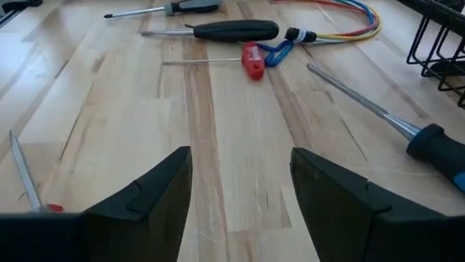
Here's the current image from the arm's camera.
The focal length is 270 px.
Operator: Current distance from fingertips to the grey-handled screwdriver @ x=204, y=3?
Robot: approx. 16.0 in
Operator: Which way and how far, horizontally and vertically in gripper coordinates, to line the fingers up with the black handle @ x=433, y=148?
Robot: right by 6.2 in; down by 1.7 in
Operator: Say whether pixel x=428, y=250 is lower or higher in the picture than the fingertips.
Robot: lower
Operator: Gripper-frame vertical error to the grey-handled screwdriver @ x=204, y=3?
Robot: up by 2.8 in
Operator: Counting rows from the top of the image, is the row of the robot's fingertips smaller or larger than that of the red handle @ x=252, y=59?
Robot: larger
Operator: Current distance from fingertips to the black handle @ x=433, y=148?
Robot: approx. 7.3 in
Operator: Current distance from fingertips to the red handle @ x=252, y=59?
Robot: approx. 9.2 in
